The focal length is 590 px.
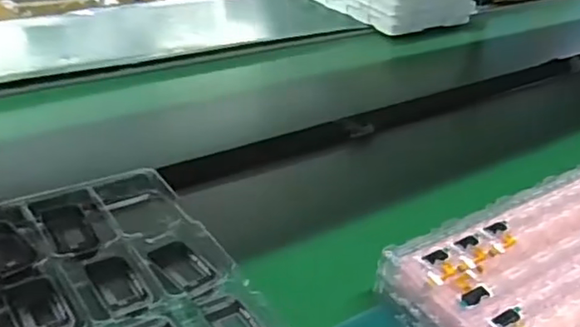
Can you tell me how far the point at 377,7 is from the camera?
1.25 m

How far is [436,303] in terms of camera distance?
0.50 meters

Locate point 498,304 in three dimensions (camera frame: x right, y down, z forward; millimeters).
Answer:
(193, 129, 504)

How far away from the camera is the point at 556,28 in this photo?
1550 mm

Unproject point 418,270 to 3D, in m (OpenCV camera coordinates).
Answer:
(0.124, 0.102, 0.537)

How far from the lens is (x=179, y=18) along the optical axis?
1335mm

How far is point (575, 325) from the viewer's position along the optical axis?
19.19 inches

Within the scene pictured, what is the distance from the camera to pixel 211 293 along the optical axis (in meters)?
0.52

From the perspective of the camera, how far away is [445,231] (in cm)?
58.3

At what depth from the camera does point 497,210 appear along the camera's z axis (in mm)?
619

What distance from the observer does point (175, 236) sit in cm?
59.9

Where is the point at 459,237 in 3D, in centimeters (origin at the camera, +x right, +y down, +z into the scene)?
(17.6, 7.7, 57.9)
